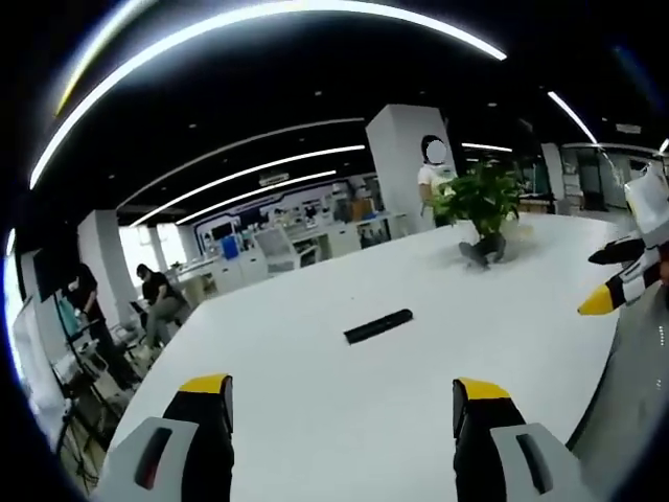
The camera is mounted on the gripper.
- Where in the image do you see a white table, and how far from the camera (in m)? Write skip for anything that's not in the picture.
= (345, 418), 0.253 m
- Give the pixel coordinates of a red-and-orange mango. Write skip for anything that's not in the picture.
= skip
